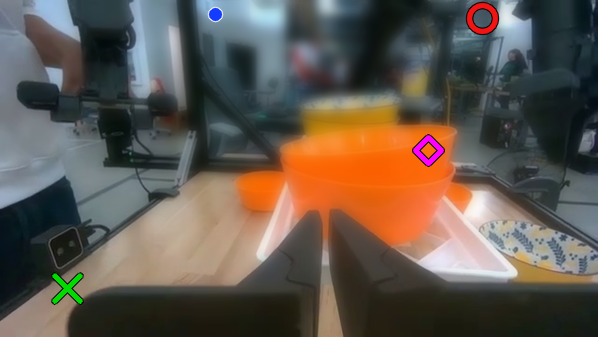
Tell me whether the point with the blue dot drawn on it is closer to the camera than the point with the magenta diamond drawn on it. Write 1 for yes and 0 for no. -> 0
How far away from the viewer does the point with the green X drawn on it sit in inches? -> about 14.2 inches
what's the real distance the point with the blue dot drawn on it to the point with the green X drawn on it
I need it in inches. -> about 236.4 inches
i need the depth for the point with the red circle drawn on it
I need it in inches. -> about 198.9 inches
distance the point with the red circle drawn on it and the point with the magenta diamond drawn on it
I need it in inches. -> about 248.6 inches
